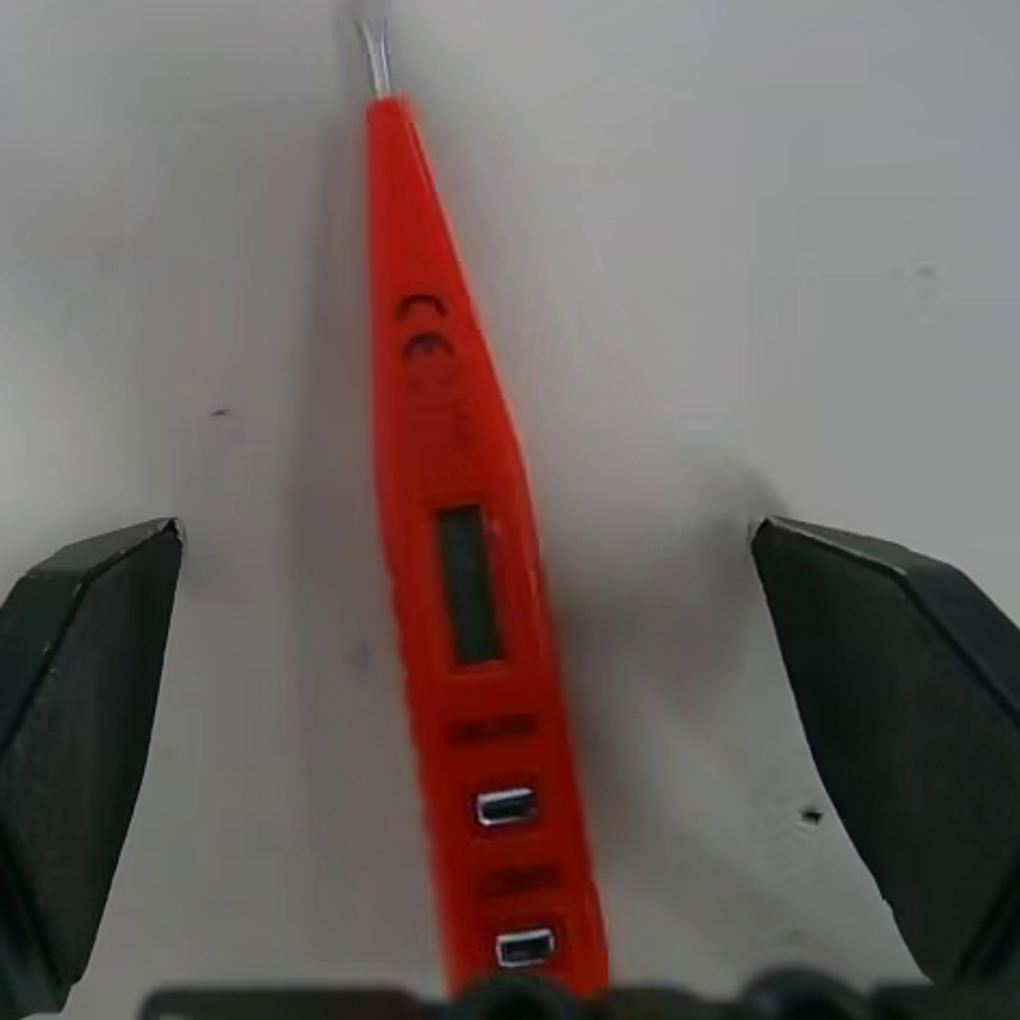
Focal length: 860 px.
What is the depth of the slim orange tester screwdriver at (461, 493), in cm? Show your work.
Actual size ~ 1.6 cm
Opposite edges: (381, 506), (524, 483)
Apparent size = sqrt((524 - 381)**2 + (506 - 483)**2) = 145 px
Distance from the camera = focal length * actual size / apparent size = 860 * 1.6 / 145 = 9.5 cm
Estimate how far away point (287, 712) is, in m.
0.102
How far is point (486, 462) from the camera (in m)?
0.091
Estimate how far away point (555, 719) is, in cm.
8.9
